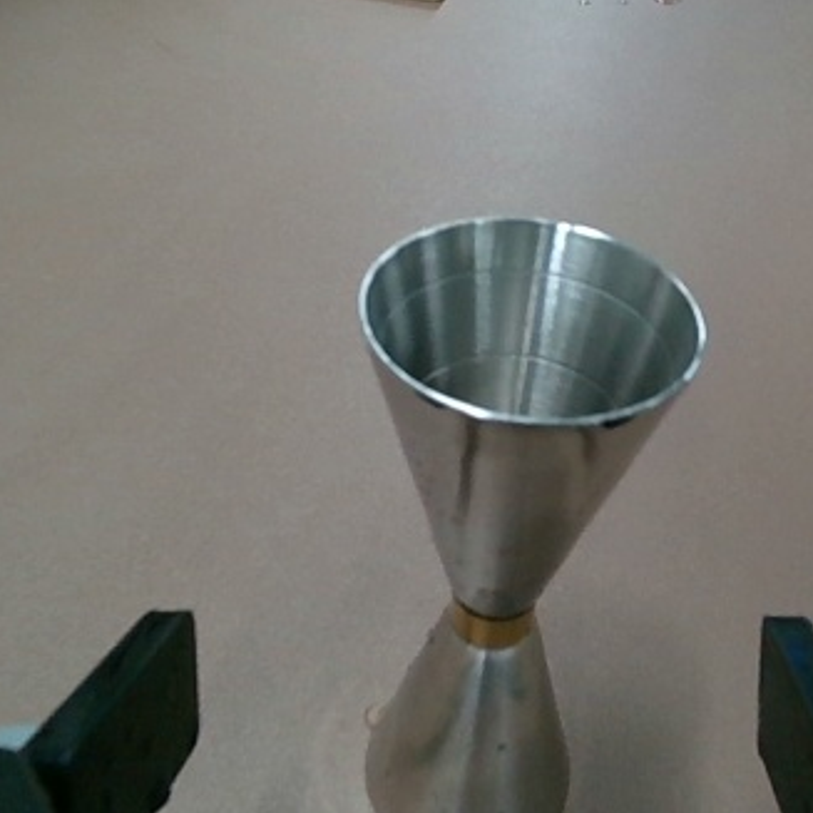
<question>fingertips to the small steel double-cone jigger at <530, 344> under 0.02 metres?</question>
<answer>nope</answer>
